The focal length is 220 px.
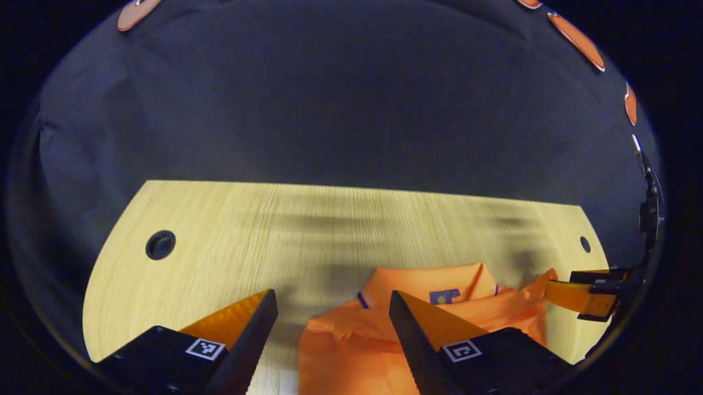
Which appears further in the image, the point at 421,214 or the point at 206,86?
the point at 421,214

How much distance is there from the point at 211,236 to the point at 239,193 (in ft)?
0.29

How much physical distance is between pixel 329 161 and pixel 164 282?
0.916ft

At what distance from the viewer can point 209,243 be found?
0.23 metres

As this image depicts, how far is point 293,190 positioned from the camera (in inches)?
12.40

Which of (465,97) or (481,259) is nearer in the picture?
(465,97)

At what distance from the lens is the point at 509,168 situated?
10.90 inches

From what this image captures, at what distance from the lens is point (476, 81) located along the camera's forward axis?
0.568ft

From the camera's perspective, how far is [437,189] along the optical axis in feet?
1.06

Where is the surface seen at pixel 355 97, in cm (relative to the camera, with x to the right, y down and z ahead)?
(0.6, -11.7, 20.3)

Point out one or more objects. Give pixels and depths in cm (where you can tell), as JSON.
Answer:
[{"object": "orange polo shirt", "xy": [369, 359]}, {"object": "wooden bench", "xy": [225, 243], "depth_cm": 23.7}]

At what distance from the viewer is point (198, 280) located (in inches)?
7.56

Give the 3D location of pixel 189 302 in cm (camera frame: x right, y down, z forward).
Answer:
(-17.9, 13.1, 16.8)

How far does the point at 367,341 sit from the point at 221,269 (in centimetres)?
18.5

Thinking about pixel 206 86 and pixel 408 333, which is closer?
pixel 408 333

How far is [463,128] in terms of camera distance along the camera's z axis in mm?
228

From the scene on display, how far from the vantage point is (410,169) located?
28.7 centimetres

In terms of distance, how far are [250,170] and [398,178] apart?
0.685 ft
